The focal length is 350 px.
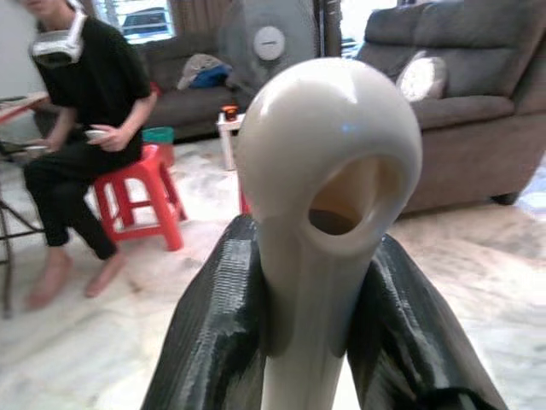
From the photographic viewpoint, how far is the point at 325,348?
77mm

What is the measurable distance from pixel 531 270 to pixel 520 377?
1.483ft

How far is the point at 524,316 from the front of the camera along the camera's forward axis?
3.345ft

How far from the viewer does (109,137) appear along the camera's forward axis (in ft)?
3.81

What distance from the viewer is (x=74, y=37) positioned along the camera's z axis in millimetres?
1117

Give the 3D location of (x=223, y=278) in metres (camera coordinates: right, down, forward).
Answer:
(-0.010, 0.014, 0.067)

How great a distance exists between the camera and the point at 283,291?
0.214 feet

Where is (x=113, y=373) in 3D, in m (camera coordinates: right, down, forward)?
(-0.465, 0.484, 0.979)

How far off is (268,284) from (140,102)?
54.23 inches

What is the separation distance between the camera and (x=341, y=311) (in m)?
0.07

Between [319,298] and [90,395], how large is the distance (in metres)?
1.12

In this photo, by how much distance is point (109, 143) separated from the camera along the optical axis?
1.19 m

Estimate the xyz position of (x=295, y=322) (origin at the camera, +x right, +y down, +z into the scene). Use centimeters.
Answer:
(0.4, 2.4, 7.0)

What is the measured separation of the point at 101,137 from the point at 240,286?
4.093 feet

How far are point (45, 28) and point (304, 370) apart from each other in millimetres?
1426

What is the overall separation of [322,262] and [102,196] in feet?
4.88

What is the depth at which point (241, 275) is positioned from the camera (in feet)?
0.22

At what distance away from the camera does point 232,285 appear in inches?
2.55
